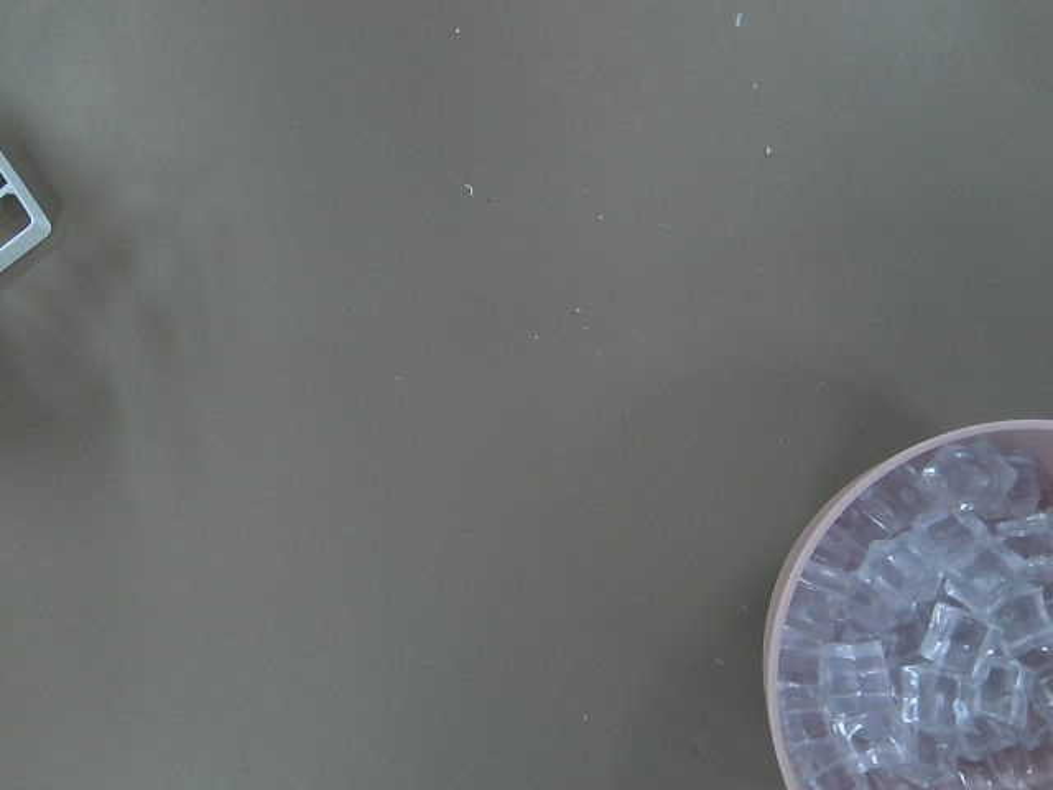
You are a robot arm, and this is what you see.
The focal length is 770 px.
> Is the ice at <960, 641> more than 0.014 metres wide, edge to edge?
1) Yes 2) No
1) Yes
